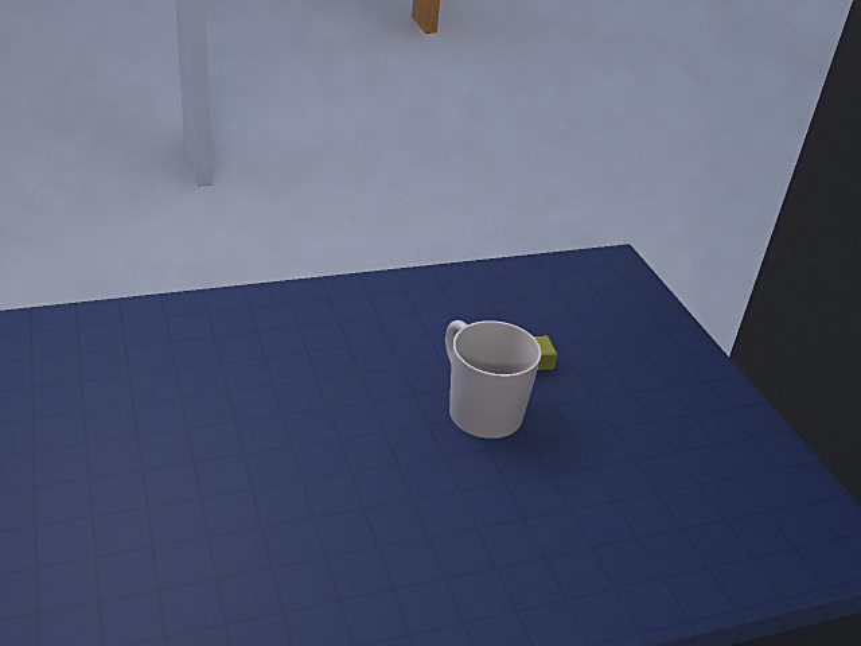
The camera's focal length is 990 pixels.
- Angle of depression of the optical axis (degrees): 36 deg
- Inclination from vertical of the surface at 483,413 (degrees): 4 deg
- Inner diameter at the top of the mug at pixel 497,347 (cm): 7.5 centimeters
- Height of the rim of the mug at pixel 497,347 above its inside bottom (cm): 7.6 centimeters
